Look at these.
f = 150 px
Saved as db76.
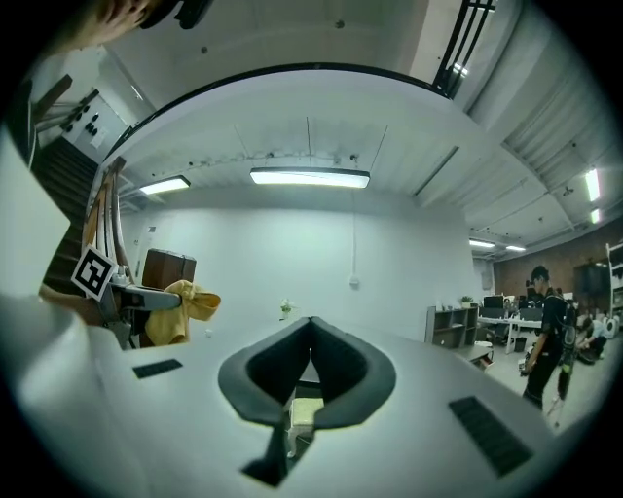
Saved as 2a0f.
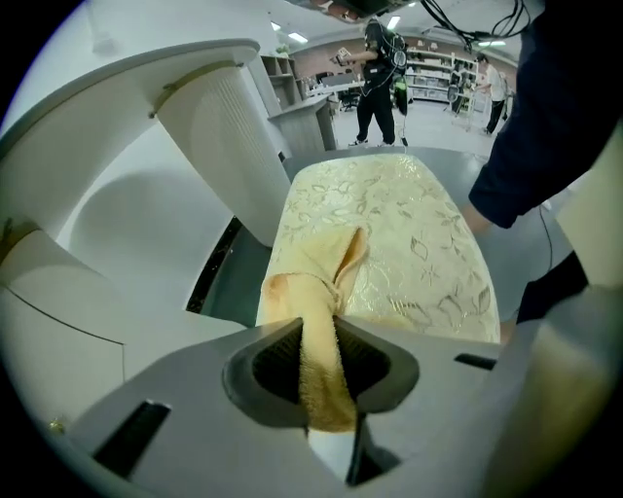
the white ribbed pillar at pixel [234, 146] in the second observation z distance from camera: 0.33 meters
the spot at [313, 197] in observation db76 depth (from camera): 1.91 meters
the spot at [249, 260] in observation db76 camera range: 1.74 meters
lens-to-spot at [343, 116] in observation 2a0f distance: 2.85 meters
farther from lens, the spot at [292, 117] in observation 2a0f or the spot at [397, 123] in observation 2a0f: the spot at [397, 123] in observation 2a0f
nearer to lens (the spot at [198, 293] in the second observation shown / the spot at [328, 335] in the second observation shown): the spot at [328, 335] in the second observation shown
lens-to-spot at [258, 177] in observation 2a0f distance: 0.44 meters
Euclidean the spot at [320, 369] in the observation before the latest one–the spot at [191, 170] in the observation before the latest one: 2.67 meters
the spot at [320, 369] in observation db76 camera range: 0.09 meters
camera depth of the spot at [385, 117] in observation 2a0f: 1.13 meters
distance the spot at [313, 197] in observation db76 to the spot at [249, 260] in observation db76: 1.16 meters
